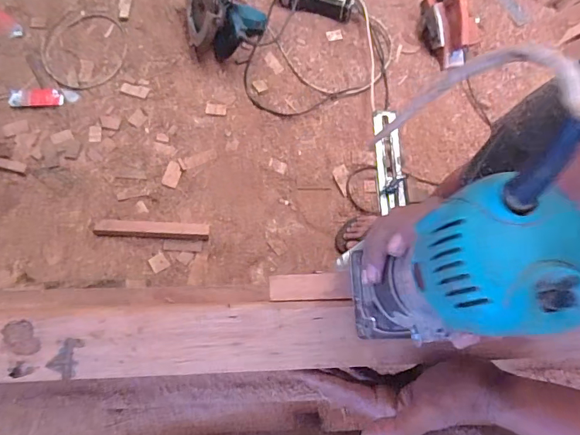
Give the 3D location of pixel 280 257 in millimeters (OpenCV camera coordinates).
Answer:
(-27, 120, 1267)

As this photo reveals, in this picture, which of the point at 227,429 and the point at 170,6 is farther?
the point at 170,6

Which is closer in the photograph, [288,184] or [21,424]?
[21,424]

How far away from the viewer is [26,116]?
1.376 metres

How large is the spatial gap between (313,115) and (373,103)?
0.209 metres

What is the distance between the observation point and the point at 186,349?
368 millimetres

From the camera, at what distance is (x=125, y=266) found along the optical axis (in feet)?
3.912

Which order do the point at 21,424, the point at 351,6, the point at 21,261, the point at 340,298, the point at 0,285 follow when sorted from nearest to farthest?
the point at 340,298 → the point at 21,424 → the point at 0,285 → the point at 21,261 → the point at 351,6

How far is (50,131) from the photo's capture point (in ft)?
4.427

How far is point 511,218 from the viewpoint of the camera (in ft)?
0.601

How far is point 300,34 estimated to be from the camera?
1476 mm

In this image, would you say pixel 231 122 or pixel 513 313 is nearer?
pixel 513 313

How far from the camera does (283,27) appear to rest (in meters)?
1.463

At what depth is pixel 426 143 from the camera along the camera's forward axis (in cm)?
134.9

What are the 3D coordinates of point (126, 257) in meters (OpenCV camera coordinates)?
(-0.461, 0.112, 1.200)

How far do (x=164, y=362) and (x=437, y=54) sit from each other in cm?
140.6

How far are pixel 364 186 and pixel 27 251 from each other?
0.996 metres

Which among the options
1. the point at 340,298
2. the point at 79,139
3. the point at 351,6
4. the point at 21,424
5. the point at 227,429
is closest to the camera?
the point at 340,298

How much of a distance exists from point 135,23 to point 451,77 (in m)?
1.108

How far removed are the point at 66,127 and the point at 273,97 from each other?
2.203 ft

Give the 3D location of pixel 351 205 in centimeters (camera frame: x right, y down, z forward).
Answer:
(18.8, -3.6, 128.8)

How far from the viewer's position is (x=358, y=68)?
143.8cm

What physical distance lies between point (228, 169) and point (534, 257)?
1177mm
